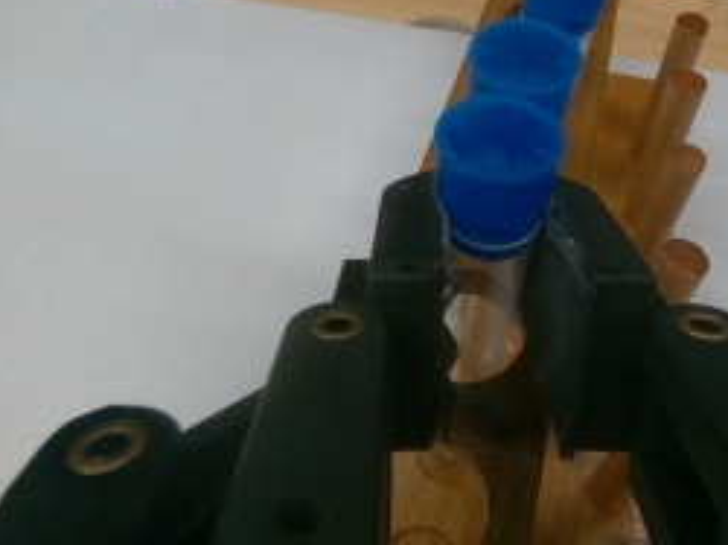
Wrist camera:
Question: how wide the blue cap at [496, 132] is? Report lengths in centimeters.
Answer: 1.4

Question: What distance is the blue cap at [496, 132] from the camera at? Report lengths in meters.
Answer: 0.077

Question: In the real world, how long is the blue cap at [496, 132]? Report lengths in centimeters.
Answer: 2.1

